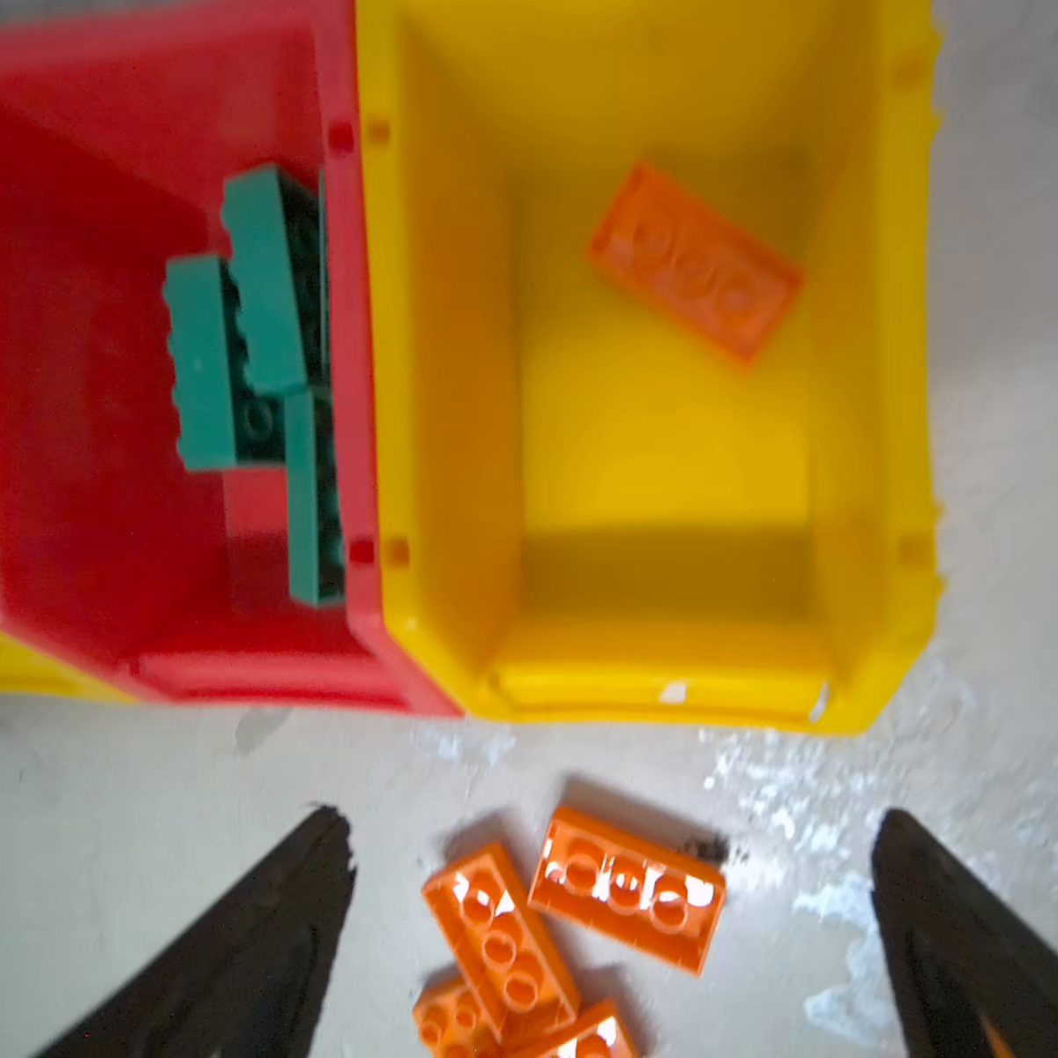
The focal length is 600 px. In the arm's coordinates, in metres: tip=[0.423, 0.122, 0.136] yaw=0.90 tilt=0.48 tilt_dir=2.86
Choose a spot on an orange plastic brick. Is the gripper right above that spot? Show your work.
Orange plastic brick: at (622, 887)
Going straight down, the gripper lands at: (654, 703)
Error right in the picture ~ -0.015 m
Error up in the picture ~ -0.072 m
Picture right, in the arm's axes = (cos(yaw), sin(yaw)) = (cos(0.90), sin(0.90)) = (0.622, 0.783)
Picture up, in the arm's axes = (-sin(yaw), cos(yaw)) = (-0.783, 0.622)
Move = error right * picture right + error up * picture up = -0.015 * (0.622, 0.783) + (-0.072) * (-0.783, 0.622) = (0.047, -0.057) m
New position = tip + move = (0.423, 0.122) + (0.047, -0.057) = (0.470, 0.065) m
Length of the move = sqrt(0.047**2 + (-0.057)**2) = 0.074 m
Lined up (within 0.02 m)? 0.074 >= 0.02, so no
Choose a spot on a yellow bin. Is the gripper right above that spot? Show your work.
Yellow bin: at (658, 519)
Going straight down, the gripper lands at: (654, 703)
Error right in the picture ~ -0.003 m
Error up in the picture ~ 0.049 m
Picture right, in the arm's axes = (cos(yaw), sin(yaw)) = (cos(0.90), sin(0.90)) = (0.622, 0.783)
Picture up, in the arm's axes = (-sin(yaw), cos(yaw)) = (-0.783, 0.622)
Move = error right * picture right + error up * picture up = -0.003 * (0.622, 0.783) + 0.049 * (-0.783, 0.622) = (-0.040, 0.028) m
New position = tip + move = (0.423, 0.122) + (-0.040, 0.028) = (0.383, 0.150) m
Length of the move = sqrt((-0.040)**2 + 0.028**2) = 0.049 m
Lined up (within 0.02 m)? 0.049 >= 0.02, so no
